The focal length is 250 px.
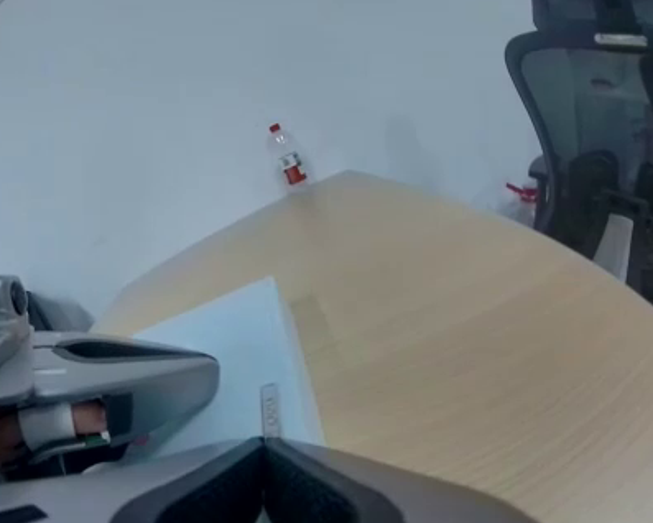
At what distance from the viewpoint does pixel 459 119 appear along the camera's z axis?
94.1 cm

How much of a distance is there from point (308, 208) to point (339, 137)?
36.8 centimetres

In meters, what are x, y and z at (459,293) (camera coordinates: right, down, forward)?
(0.131, 0.027, 0.238)

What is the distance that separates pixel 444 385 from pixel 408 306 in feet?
0.301

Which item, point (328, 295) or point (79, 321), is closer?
point (328, 295)

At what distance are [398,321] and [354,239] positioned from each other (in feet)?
0.667

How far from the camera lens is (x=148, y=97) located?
0.634 m

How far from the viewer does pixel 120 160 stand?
0.672 meters

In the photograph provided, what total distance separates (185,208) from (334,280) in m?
0.735

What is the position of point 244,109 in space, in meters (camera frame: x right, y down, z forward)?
(-0.242, -0.506, 0.745)

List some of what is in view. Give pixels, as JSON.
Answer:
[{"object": "small label", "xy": [268, 411]}]

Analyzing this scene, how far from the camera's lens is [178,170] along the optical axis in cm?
75.2

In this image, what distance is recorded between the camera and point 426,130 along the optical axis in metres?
0.930

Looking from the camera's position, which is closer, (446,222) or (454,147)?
(446,222)

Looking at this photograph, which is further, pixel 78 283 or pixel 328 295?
pixel 78 283

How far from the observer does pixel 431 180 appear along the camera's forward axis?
3.313 ft

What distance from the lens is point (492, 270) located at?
0.836 ft

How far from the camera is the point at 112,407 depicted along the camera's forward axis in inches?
2.55
